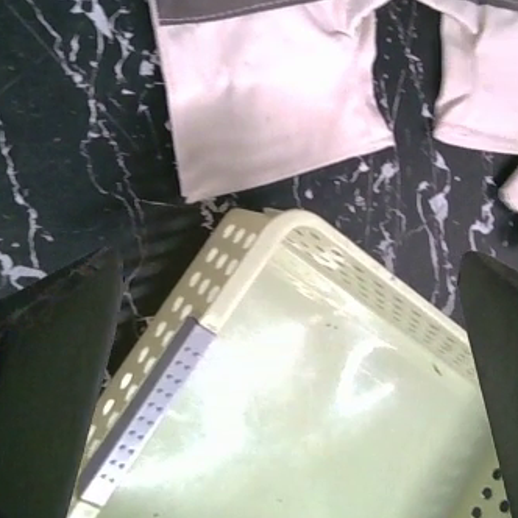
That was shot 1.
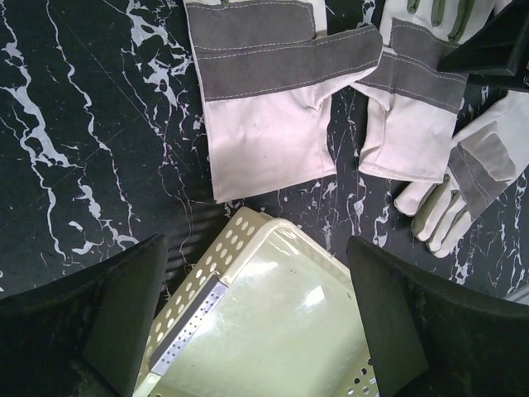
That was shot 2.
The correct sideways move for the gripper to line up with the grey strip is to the left.
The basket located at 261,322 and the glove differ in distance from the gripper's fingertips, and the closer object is the glove.
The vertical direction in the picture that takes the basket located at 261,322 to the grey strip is up.
